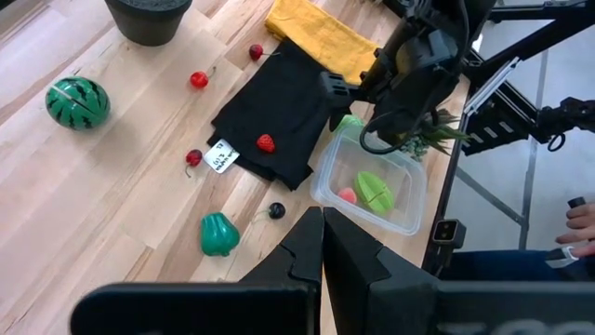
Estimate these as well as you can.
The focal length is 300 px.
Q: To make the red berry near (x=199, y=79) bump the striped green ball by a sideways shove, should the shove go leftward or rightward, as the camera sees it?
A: leftward
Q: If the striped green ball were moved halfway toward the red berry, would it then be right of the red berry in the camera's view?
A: no
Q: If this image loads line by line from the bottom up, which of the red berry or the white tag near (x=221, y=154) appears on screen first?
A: the white tag
